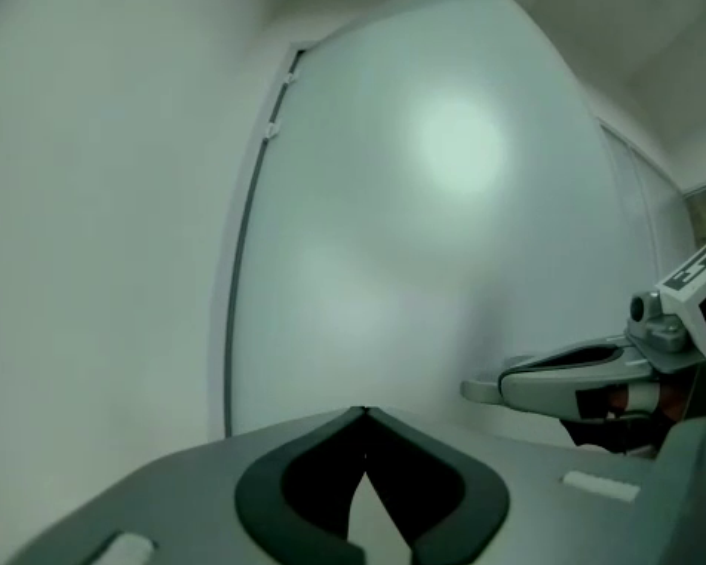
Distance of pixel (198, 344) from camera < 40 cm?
no
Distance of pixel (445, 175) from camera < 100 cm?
yes
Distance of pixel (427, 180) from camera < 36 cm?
no
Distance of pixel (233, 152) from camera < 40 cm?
no
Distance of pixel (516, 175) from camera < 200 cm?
yes
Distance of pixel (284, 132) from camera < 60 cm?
no
